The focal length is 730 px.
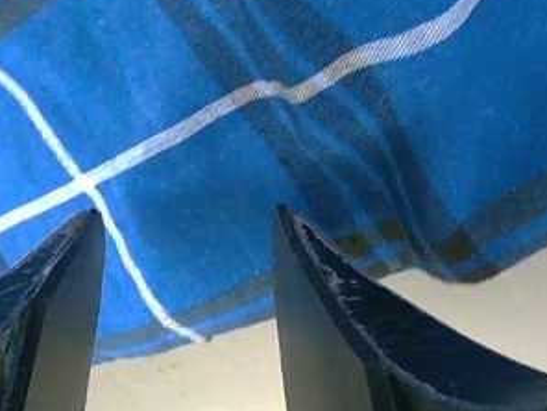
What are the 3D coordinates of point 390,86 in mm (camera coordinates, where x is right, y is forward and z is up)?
(19, 119, 20)

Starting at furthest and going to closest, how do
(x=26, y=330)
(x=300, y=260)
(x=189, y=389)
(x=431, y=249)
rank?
(x=189, y=389), (x=431, y=249), (x=300, y=260), (x=26, y=330)

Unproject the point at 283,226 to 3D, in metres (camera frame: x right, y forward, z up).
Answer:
(0.002, 0.135, -0.004)

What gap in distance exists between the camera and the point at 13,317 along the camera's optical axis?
88 millimetres

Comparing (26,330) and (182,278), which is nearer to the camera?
(26,330)

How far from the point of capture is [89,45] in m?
0.129

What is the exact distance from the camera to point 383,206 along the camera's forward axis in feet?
0.455

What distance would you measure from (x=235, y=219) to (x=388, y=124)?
4.3cm

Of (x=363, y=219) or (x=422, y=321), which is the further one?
(x=363, y=219)

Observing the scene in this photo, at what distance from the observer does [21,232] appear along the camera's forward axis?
0.166 meters

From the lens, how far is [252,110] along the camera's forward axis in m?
0.132

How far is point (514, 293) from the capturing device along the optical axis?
15.5 centimetres

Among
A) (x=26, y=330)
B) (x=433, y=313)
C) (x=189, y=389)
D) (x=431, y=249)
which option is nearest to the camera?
(x=26, y=330)

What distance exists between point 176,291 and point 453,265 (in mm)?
66

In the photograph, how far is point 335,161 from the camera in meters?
0.135

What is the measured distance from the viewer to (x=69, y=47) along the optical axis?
130 millimetres

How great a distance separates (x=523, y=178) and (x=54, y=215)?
0.321ft

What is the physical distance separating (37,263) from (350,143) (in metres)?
0.057

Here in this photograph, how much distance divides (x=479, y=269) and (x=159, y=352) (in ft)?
0.296

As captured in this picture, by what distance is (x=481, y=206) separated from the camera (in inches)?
5.06

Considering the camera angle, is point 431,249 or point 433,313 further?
point 433,313

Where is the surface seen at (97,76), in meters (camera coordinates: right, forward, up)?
(-0.034, 0.134, 0.024)

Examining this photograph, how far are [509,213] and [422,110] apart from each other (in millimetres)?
24
